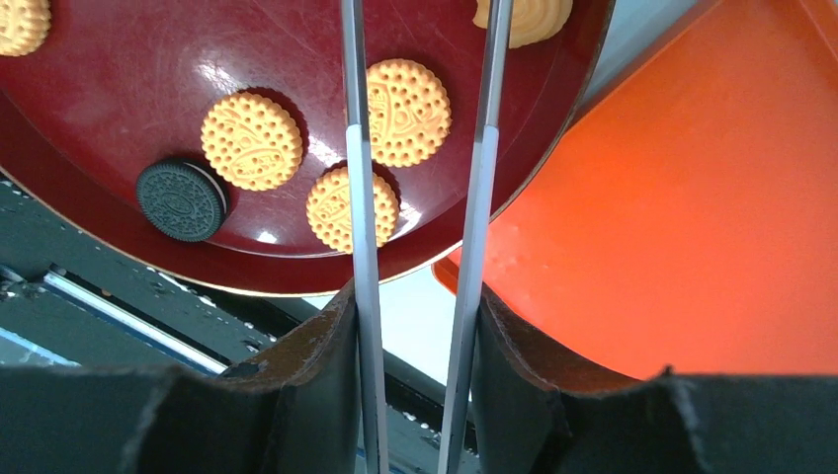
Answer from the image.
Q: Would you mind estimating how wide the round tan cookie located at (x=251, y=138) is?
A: Best guess: 4.7 centimetres.
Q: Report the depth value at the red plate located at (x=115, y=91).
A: Estimated at 20.7 centimetres.
